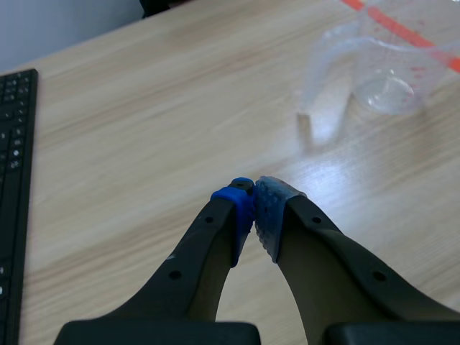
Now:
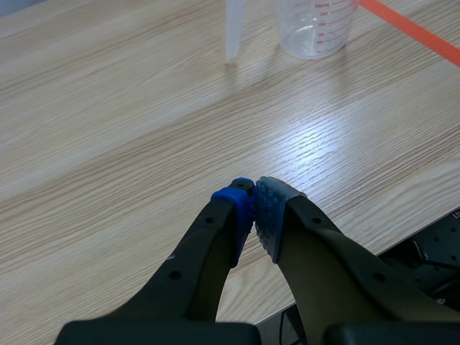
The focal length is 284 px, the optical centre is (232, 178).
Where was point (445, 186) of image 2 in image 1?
out of view
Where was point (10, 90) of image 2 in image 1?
[74, 130]
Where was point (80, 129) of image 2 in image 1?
[148, 177]
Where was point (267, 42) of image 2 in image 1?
[337, 92]
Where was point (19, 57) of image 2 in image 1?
[81, 95]
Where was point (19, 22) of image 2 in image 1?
[79, 59]
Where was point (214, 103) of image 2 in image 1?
[289, 157]
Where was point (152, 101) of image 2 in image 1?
[221, 151]
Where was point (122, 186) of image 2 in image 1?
hidden
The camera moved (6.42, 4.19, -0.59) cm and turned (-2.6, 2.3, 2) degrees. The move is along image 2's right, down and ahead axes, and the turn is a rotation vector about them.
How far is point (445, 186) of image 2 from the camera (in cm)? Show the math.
Same point in image 1: out of view, so can't triangulate
Estimated depth ≈ 21.3 cm
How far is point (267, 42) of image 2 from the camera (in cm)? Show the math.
Same point in image 1: (337, 92)
Lens distortion: small
Corrected for the turn = (337, 92) rotated by (2.6, -2.3, -2) degrees = (322, 76)
Parallax in x = 322 − 267 = 55 px
Pixels from centre = 322 − 232 = 90 px
Depth = (focal length × move right − pixels from centre × move ahead) / parallax = (284 × 6.42 − 90 × (-0.59)) / 55 = (1823.28 − (-53.1)) / 55 = 1876.38 / 55 = 34.1 cm
